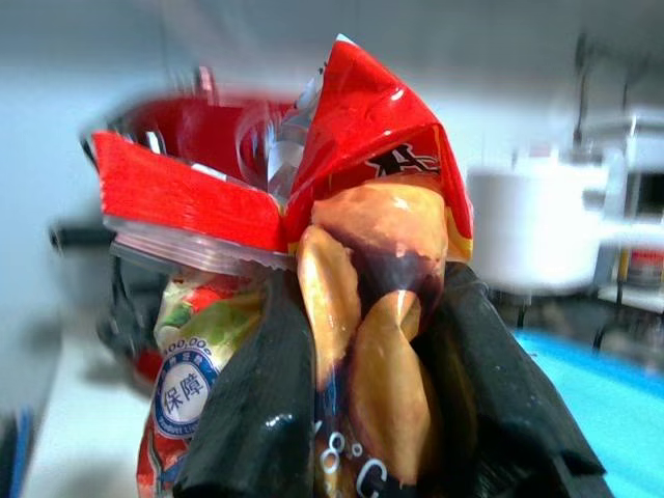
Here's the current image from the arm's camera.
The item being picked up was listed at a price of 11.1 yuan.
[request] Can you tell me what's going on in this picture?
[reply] A gripper with black fingers is holding a shiny red plastic package, with a white surface, a blue area and blurry red and white objects behind it.
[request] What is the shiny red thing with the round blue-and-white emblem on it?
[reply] It is a colorful plastic bag, apparently a food or snack package.
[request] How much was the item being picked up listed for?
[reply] It was listed at 11.1 yuan.
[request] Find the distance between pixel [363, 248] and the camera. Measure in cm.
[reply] 7.0
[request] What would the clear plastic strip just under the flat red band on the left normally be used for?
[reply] Resealing a package
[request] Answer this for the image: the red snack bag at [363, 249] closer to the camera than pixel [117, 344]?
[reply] Yes
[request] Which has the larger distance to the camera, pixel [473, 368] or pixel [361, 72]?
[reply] pixel [361, 72]
